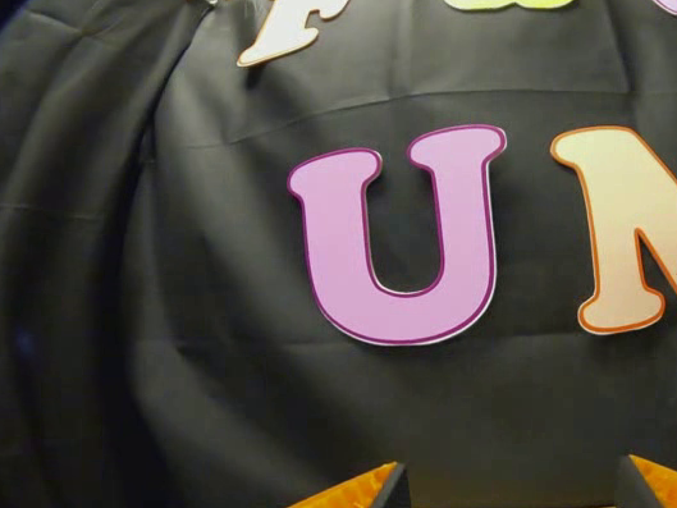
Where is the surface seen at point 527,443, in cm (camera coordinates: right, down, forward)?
(21.6, 27.0, 41.6)

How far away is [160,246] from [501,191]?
0.591m

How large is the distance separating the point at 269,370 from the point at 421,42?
0.600m

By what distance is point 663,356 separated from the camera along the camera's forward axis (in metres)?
0.339

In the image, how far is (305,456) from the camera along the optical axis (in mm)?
571

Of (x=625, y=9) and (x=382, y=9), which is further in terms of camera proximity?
(x=382, y=9)

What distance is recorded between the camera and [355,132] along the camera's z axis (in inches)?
22.43

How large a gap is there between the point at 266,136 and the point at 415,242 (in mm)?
332

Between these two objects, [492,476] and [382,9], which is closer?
[492,476]

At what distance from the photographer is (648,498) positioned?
0.072m

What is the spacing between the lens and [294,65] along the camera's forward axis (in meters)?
0.667

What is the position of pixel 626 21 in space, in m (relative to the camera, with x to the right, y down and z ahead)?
(0.382, -0.441, 0.427)

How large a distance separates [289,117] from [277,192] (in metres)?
0.145

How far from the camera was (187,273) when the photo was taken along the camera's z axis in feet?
2.207

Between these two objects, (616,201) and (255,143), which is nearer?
(616,201)

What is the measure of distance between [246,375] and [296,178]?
0.335 meters

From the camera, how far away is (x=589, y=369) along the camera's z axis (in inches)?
15.02

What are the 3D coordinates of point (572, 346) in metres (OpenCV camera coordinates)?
(0.258, 0.119, 0.392)

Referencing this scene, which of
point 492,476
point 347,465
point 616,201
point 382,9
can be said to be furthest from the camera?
point 382,9

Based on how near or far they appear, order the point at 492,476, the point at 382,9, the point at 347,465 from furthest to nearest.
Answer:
the point at 382,9, the point at 347,465, the point at 492,476

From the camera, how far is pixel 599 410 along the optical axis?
37.3cm

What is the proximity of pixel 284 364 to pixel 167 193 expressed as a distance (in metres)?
0.420

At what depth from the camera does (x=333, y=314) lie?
53.7 cm
